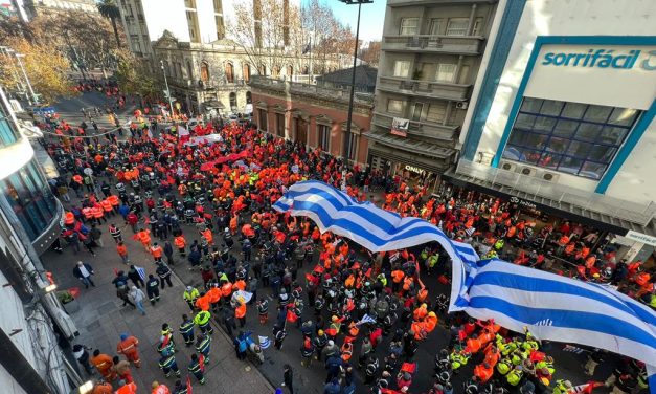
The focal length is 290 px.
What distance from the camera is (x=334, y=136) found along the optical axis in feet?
84.2

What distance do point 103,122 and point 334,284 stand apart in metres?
40.7

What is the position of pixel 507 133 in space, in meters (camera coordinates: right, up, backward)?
(10.70, 3.76, -17.17)

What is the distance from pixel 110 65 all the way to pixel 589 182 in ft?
310

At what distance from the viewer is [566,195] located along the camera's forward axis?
1580cm

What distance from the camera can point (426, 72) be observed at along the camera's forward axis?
64.5 ft

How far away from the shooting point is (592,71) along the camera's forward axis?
1395cm

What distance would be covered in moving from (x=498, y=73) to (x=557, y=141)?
4.99 metres

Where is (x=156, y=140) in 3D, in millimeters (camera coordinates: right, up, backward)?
(-16205, 5286, -27281)

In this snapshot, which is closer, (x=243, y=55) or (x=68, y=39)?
(x=243, y=55)

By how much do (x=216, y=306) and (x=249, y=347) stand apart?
3047 millimetres

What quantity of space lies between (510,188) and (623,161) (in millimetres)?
4906

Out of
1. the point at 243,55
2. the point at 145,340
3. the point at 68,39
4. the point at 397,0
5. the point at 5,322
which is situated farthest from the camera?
the point at 68,39

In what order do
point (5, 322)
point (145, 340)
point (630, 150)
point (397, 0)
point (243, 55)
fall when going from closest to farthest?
point (5, 322), point (145, 340), point (630, 150), point (397, 0), point (243, 55)

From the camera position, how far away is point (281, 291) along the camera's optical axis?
1144 centimetres

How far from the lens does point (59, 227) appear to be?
46.4 feet

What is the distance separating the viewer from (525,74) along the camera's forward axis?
1570 centimetres

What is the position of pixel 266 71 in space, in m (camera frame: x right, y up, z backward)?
(-9.65, 19.54, -45.16)

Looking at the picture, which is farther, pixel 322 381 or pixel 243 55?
pixel 243 55

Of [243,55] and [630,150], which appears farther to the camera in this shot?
[243,55]

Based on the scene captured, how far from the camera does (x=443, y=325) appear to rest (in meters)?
11.5

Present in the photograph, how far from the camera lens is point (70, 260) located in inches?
555

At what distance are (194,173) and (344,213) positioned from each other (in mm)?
12835
